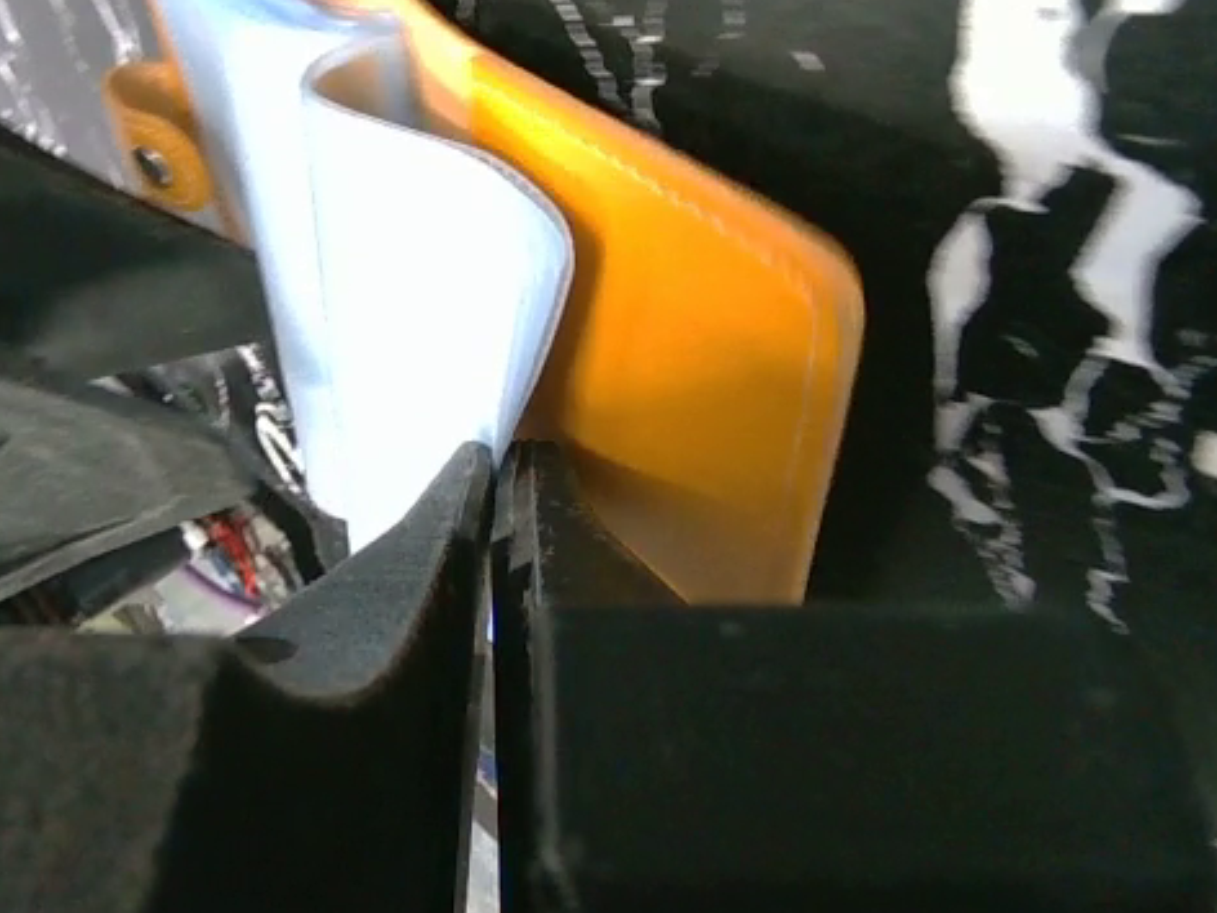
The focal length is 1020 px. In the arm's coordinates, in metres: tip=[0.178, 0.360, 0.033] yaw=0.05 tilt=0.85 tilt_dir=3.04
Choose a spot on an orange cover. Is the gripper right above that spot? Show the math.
Orange cover: at (697, 349)
Going straight down, the gripper lands at: (587, 400)
Gap right in the picture ≈ 0.026 m
Gap up in the picture ≈ 0.036 m
Picture right, in the arm's axes = (cos(yaw), sin(yaw)) = (cos(0.05), sin(0.05)) = (0.999, 0.050)
Picture up, in the arm's axes = (-sin(yaw), cos(yaw)) = (-0.050, 0.999)
Move = gap right * picture right + gap up * picture up = 0.026 * (0.999, 0.050) + 0.036 * (-0.050, 0.999) = (0.024, 0.037) m
Target = tip + move = (0.178, 0.360) + (0.024, 0.037) = (0.202, 0.397) m
Distance to move = sqrt(0.024^2 + 0.037^2) = 0.044 m
Lined up (within 0.02 m)? 0.044 >= 0.02, so no
